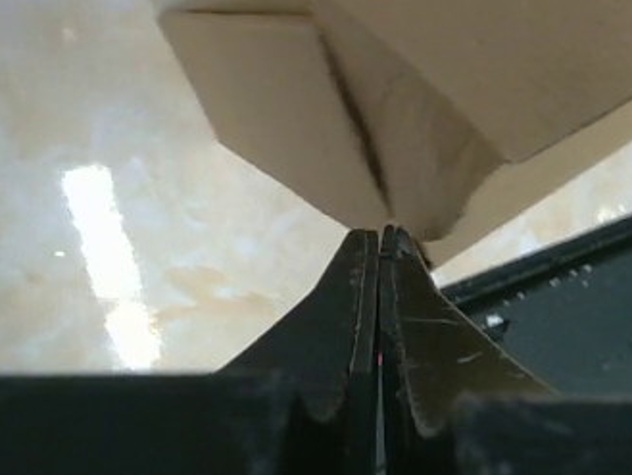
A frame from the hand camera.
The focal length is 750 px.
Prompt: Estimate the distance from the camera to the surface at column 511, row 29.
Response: Approx. 5.0 inches

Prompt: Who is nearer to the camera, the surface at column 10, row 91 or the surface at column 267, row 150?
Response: The surface at column 267, row 150

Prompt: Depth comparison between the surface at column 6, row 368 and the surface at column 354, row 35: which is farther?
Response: The surface at column 6, row 368

